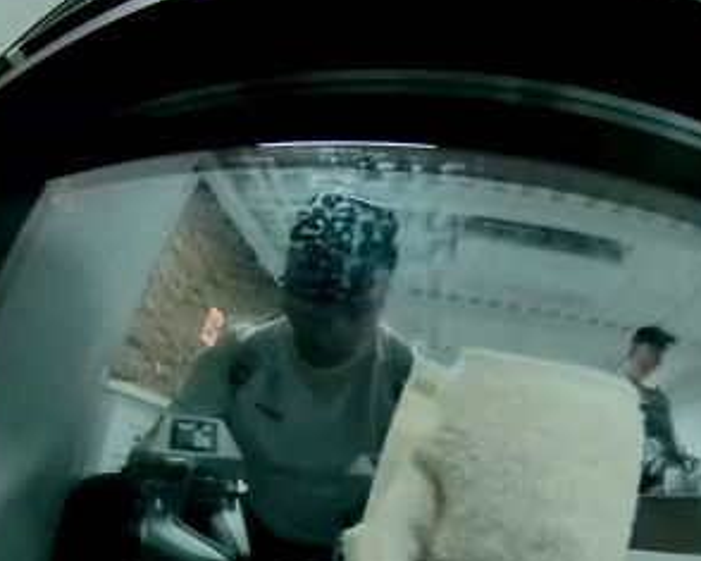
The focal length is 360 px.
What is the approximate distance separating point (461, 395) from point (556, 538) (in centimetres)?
5.2

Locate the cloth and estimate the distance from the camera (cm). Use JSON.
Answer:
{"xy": [523, 469], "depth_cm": 8.6}

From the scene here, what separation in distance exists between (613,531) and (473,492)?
1.96 inches

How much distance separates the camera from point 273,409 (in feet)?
1.916

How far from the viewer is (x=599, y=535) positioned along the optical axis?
0.074 metres

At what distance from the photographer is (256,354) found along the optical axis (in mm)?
628

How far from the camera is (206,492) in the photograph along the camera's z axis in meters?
0.296

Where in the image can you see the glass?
(127, 371)

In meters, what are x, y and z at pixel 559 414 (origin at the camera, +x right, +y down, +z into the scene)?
(0.062, 0.037, 0.091)

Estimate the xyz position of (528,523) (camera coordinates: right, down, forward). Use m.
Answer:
(0.050, 0.067, 0.078)

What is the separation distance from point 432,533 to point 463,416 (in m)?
0.036

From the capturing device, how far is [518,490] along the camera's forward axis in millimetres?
83

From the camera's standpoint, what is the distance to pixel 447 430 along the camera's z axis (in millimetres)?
97

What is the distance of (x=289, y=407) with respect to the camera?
0.582m

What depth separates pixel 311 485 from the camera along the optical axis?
0.542 meters

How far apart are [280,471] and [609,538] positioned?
57.4 centimetres
